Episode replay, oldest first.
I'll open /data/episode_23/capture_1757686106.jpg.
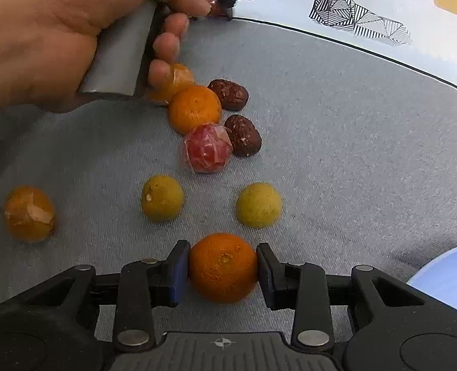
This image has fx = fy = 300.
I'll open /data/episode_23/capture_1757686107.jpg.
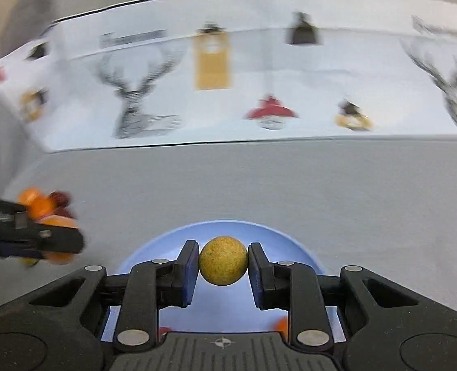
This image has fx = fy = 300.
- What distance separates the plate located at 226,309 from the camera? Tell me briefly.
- Looks like 0.258 meters.
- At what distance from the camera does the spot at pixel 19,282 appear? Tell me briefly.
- About 0.287 meters from the camera.
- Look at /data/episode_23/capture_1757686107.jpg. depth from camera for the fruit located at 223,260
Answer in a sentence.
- The depth is 0.123 meters.
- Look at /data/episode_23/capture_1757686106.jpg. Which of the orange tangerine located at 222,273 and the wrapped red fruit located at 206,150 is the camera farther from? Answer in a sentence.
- The wrapped red fruit is farther.
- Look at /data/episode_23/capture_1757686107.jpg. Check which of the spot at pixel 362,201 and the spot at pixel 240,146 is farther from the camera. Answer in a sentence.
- The spot at pixel 240,146 is the more distant one.
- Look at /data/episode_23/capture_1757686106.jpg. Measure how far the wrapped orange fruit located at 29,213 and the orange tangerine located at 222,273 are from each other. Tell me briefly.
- About 0.133 meters apart.
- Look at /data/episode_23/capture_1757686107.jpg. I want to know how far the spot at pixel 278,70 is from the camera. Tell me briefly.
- Looks like 0.508 meters.
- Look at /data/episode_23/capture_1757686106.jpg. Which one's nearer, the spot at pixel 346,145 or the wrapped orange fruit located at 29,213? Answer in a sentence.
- That's the wrapped orange fruit located at 29,213.
